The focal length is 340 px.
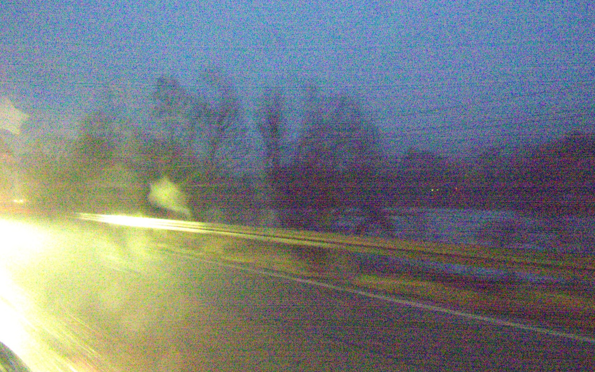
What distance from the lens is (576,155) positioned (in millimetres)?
30179

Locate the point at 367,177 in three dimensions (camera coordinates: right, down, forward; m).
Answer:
(5.94, -0.74, 29.44)

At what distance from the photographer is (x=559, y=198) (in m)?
28.3

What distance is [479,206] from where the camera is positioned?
2043 centimetres

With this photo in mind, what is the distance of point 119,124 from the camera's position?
77.4 meters

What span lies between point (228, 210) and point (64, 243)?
62494 millimetres

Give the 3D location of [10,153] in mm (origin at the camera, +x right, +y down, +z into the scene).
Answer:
(-66103, -7199, 76319)

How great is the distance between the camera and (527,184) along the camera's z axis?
31.6 metres

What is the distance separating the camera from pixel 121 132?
74335 millimetres

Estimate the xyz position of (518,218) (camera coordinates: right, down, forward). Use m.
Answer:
(18.31, 2.58, 29.35)

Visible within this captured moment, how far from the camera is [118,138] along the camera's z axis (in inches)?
2727

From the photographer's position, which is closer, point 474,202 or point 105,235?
point 105,235

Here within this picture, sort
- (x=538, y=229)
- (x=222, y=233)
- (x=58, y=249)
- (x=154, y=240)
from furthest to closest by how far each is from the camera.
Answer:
(x=538, y=229) > (x=154, y=240) > (x=58, y=249) > (x=222, y=233)

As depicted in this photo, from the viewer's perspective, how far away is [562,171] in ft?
104

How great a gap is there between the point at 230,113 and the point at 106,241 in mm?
10699

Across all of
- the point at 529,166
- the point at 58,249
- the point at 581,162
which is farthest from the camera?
the point at 529,166

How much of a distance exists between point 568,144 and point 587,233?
7.28 metres

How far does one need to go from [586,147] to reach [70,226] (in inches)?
1460

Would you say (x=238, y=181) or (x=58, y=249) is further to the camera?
(x=238, y=181)

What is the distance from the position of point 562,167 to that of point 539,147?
428 cm

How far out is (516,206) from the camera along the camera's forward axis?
30177 mm

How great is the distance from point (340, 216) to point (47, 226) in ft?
86.4

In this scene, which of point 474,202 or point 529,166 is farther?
point 529,166
